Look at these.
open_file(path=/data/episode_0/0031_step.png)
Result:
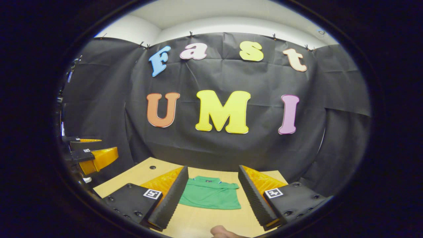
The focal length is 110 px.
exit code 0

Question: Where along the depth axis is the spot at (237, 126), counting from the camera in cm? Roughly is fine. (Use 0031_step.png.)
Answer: 68 cm.

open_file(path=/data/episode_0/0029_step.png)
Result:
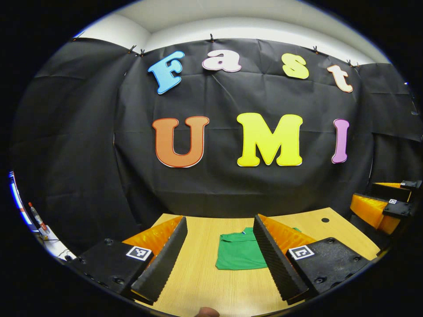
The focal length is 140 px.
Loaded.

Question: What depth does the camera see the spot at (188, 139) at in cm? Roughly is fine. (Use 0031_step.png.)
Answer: 74 cm.

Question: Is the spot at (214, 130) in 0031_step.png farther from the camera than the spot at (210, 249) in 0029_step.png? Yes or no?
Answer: Yes.

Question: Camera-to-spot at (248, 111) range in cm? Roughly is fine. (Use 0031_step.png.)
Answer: 66 cm.

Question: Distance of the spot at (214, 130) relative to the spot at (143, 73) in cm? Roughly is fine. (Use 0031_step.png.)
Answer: 92 cm.

